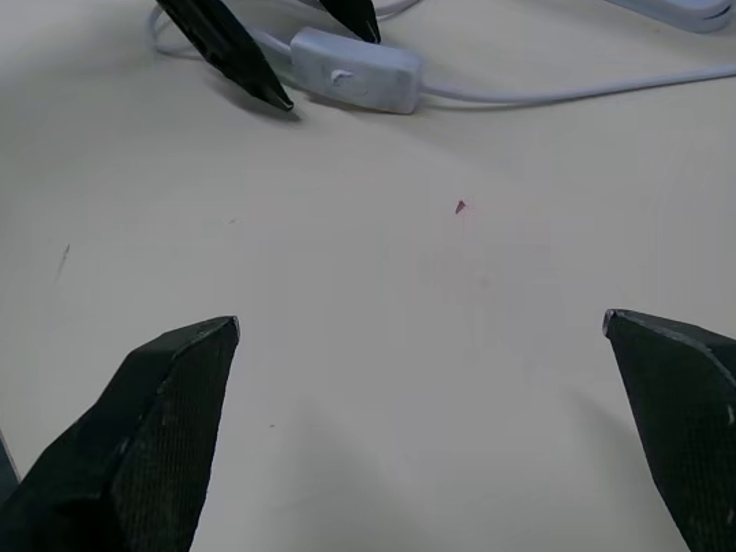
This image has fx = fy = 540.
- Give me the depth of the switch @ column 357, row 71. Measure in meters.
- 0.246 meters
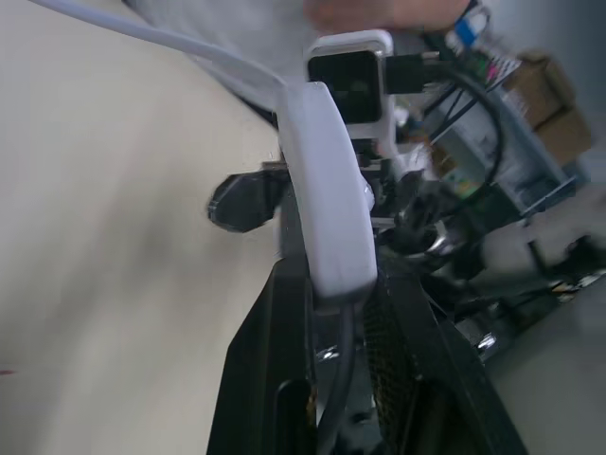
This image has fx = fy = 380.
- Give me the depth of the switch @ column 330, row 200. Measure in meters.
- 0.078 meters
